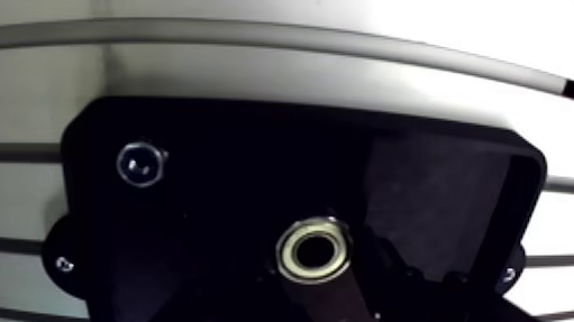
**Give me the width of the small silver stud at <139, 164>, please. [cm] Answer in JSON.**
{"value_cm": 1.7}

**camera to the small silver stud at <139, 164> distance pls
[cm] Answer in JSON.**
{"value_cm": 15.4}

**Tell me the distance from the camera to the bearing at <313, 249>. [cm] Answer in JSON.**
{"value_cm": 17.7}

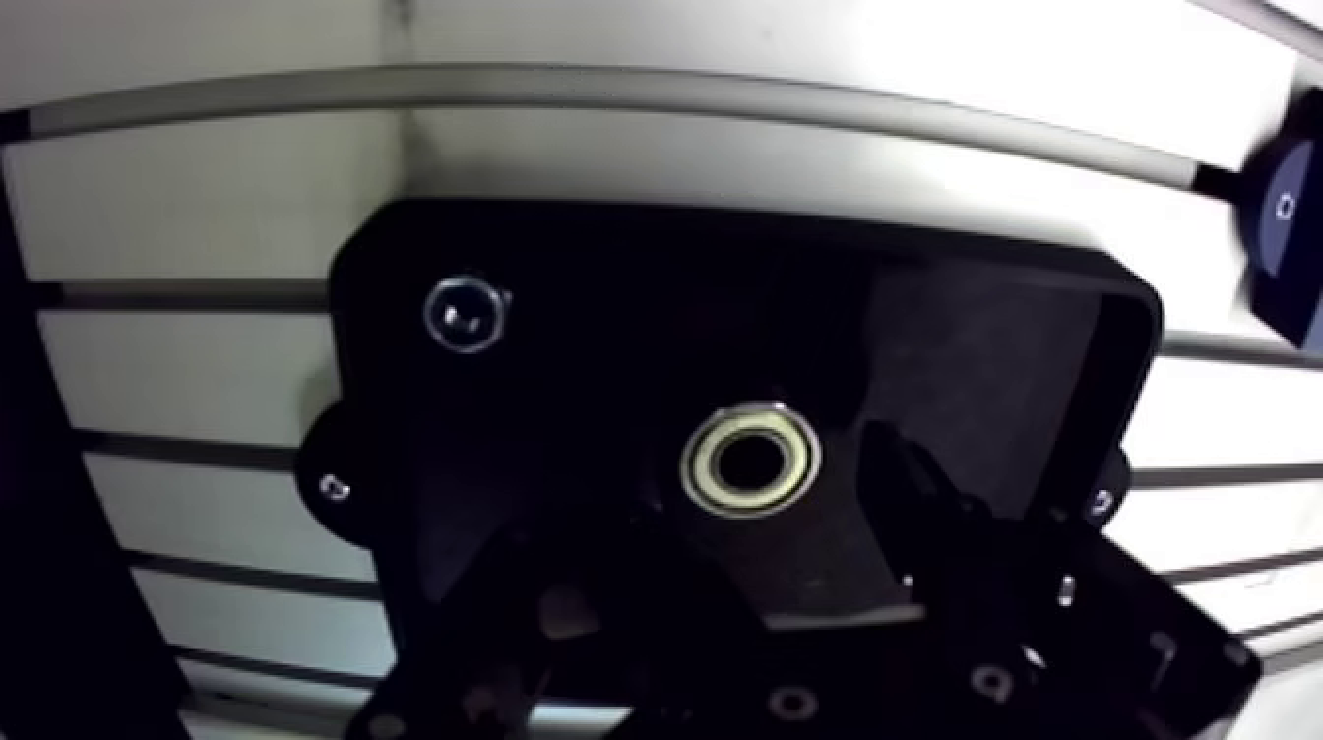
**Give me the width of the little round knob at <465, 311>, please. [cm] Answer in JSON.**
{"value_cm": 1.8}

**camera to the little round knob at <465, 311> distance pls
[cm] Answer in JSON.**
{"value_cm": 15.8}

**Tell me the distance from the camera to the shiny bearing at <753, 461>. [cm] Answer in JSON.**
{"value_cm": 18.1}

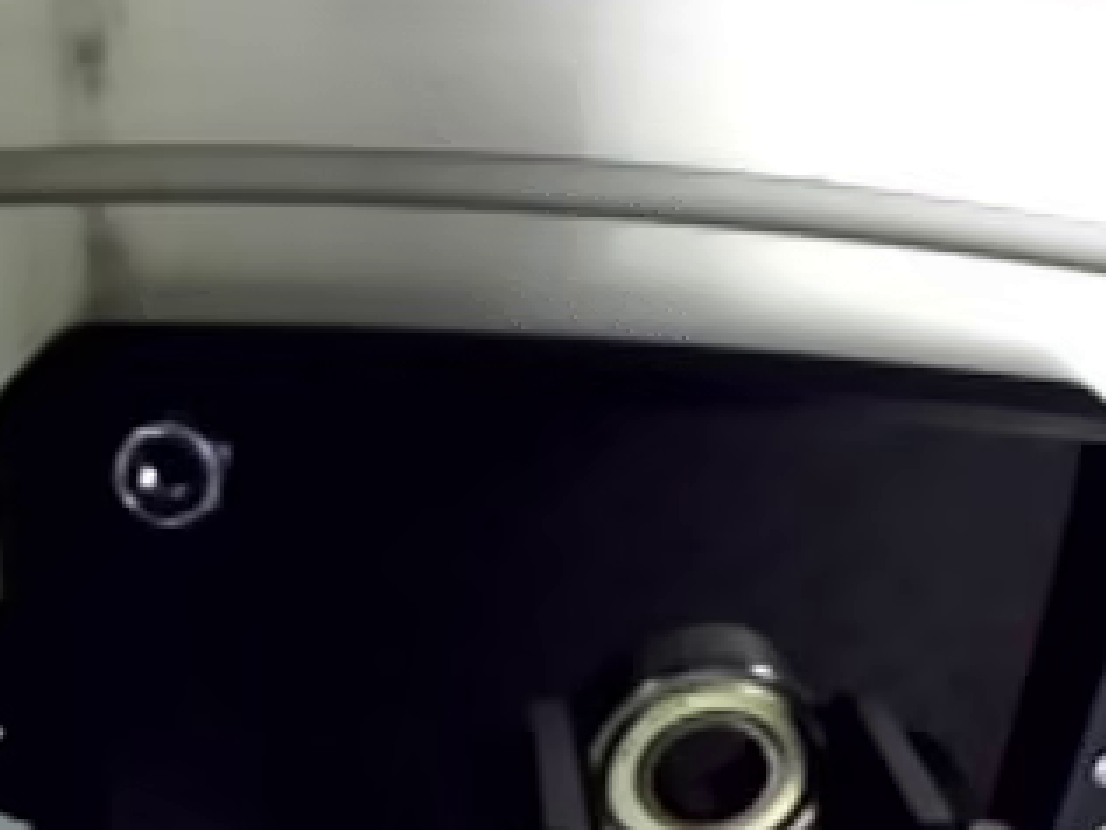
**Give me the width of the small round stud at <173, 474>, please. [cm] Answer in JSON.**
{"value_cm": 1.8}

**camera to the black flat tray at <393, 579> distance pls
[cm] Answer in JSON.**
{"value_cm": 22.5}

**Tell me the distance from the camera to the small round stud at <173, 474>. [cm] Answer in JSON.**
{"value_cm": 21.3}

